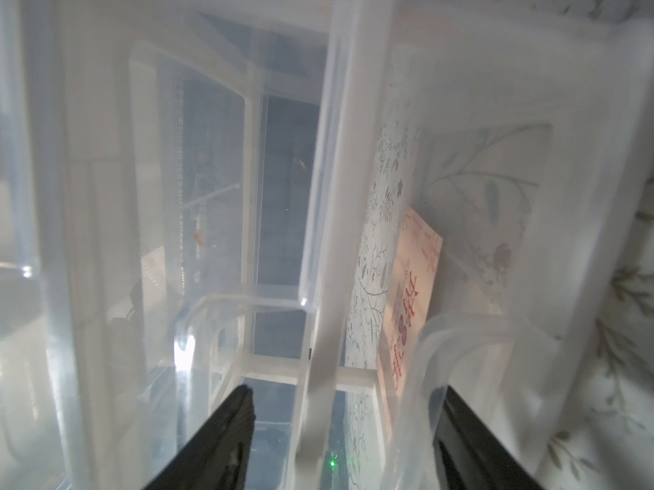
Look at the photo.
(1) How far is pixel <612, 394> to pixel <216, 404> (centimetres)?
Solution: That's roughly 20.3 centimetres.
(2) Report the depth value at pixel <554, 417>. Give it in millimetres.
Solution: I'd say 87 millimetres.
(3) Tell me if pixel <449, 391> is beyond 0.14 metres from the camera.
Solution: no
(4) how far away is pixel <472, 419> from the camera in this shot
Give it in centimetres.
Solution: I'd estimate 7.4 centimetres.
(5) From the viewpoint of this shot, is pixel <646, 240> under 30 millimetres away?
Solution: no
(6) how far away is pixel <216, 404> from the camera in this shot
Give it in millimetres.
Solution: About 196 millimetres from the camera.
